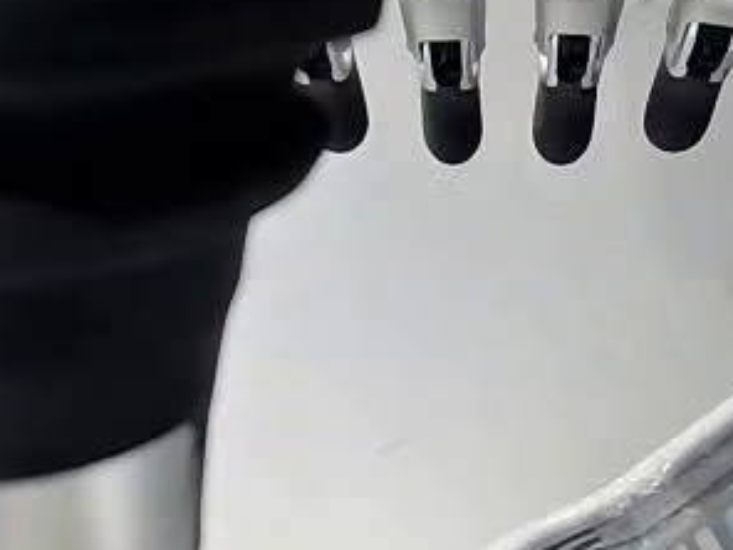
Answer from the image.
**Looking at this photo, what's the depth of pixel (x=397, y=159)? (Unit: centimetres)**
It's about 63.4 centimetres away.

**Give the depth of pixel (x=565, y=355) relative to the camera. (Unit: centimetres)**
I'd estimate 66.1 centimetres.

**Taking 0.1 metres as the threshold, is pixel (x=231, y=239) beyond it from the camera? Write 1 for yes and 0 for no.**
0

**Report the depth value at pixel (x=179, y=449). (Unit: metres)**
About 0.077 metres.

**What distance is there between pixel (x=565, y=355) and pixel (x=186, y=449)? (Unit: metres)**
It comes to 0.619 metres.

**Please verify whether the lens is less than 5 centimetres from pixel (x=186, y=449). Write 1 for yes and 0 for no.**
0

